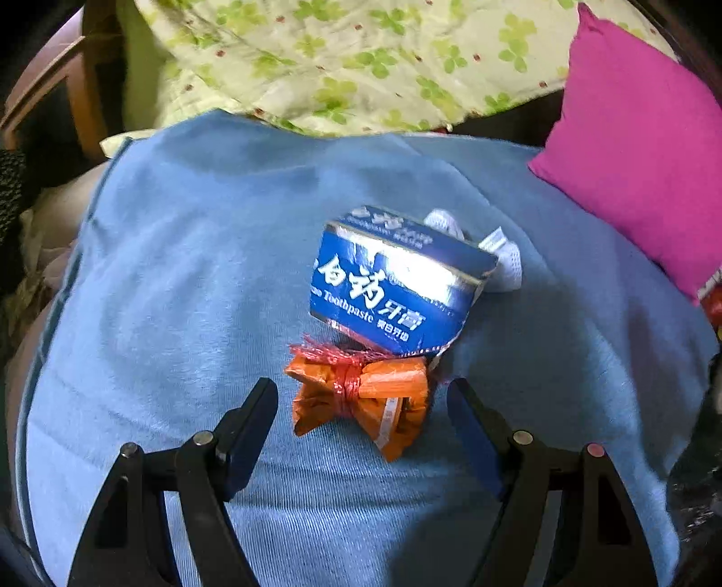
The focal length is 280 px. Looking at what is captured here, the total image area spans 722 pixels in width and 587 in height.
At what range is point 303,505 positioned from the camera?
105mm

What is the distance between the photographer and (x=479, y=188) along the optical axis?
274mm

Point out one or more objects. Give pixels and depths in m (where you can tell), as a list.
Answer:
- magenta pillow [631,158]
- blue blanket [181,271]: 0.196 m
- orange wrapper [361,400]: 0.113 m
- green floral quilt [361,59]
- white mesh scrap [503,260]
- torn blue toothpaste box [393,285]: 0.124 m

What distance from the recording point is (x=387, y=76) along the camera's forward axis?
47.6cm

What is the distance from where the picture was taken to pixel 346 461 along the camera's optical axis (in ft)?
0.391

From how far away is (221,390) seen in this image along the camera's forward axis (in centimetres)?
13.8

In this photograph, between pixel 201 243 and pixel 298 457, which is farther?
pixel 201 243

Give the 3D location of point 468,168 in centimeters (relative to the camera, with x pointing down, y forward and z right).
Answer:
(-19.3, 31.9, 14.6)

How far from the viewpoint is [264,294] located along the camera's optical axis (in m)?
0.181

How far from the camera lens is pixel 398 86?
1.589 ft

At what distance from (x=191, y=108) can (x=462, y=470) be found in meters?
0.823

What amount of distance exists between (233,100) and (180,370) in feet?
1.944

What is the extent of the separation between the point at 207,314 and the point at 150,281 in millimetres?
87

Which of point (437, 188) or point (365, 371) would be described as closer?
point (365, 371)

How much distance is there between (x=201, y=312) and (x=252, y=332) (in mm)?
46

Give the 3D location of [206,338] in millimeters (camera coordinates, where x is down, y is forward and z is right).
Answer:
(18, 158, -99)

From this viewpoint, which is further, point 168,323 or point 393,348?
point 168,323

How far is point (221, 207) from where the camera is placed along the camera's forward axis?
0.838 ft
